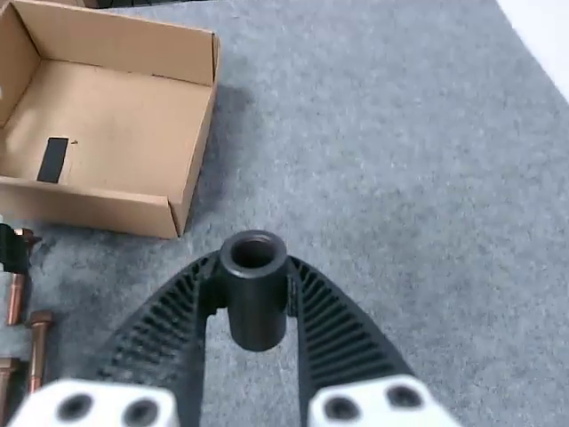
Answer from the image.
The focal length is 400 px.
Prompt: Has the box at (107, 204) got more than 50 centimeters of space between it and the camera?
Options: Yes | No
Response: No

Prompt: What distance is the black sleeve at (254, 294) from the camera at?
Options: 18.6 centimeters | 45.0 centimeters | 28.9 centimeters | 11.9 centimeters
Response: 11.9 centimeters

Prompt: I'd like to know which is nearer the camera: the dark label at (54, 161) or the surface at (470, 38).
Options: the surface at (470, 38) | the dark label at (54, 161)
Response: the dark label at (54, 161)

Prompt: Can you tell how far the surface at (489, 106) is from the camera?
Options: 87.3 centimeters | 46.4 centimeters
Response: 46.4 centimeters

Prompt: Is the surface at (338, 113) further back in the scene than the surface at (225, 232)?
Options: No | Yes
Response: Yes

Prompt: What distance separates the surface at (524, 143) from the camera?
Options: 30.6 centimeters | 65.6 centimeters | 96.0 centimeters | 44.8 centimeters
Response: 44.8 centimeters

